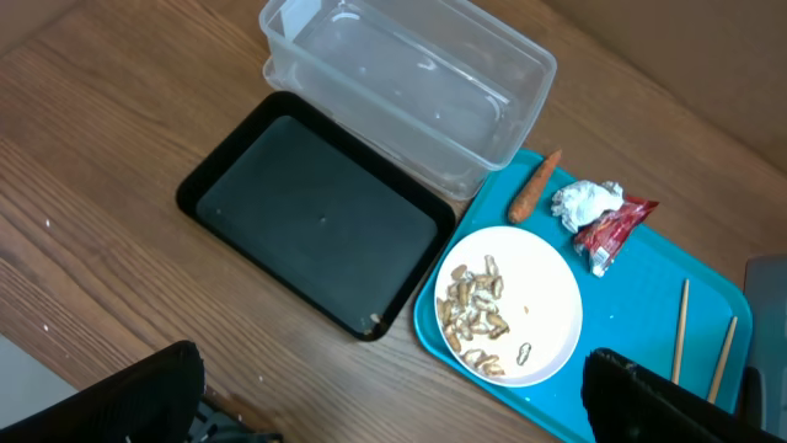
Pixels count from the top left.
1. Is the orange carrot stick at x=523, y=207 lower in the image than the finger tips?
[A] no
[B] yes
A
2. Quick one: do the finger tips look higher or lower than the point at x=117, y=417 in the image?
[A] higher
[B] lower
A
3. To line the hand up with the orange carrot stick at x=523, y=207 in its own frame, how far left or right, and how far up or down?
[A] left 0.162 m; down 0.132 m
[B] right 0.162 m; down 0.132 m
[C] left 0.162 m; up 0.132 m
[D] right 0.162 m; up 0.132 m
B
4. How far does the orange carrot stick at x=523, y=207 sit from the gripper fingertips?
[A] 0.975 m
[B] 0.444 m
B
